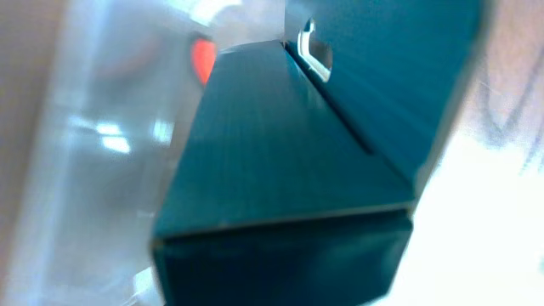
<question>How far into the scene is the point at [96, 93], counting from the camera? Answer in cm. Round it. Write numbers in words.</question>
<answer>Twenty-four centimetres.</answer>
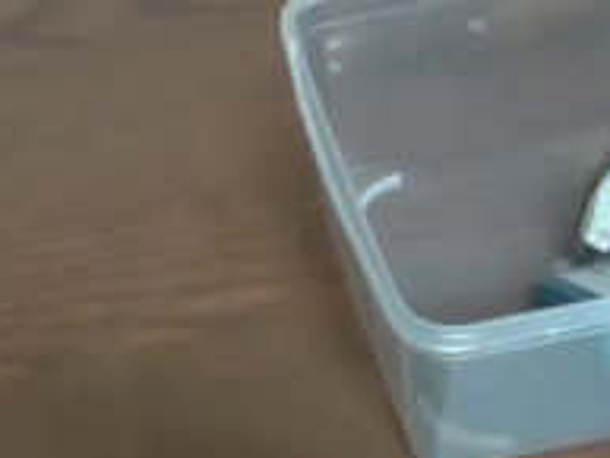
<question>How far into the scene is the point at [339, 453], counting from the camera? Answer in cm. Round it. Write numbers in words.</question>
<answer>Thirty-nine centimetres.</answer>
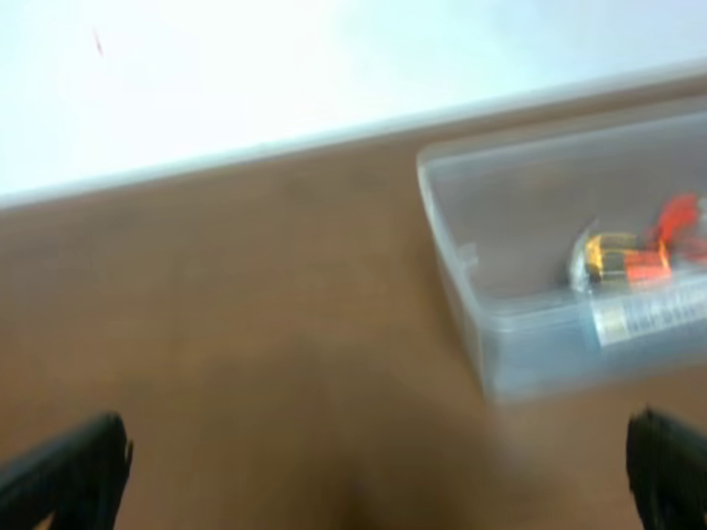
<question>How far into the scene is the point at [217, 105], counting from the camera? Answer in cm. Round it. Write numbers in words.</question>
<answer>Sixty-one centimetres.</answer>
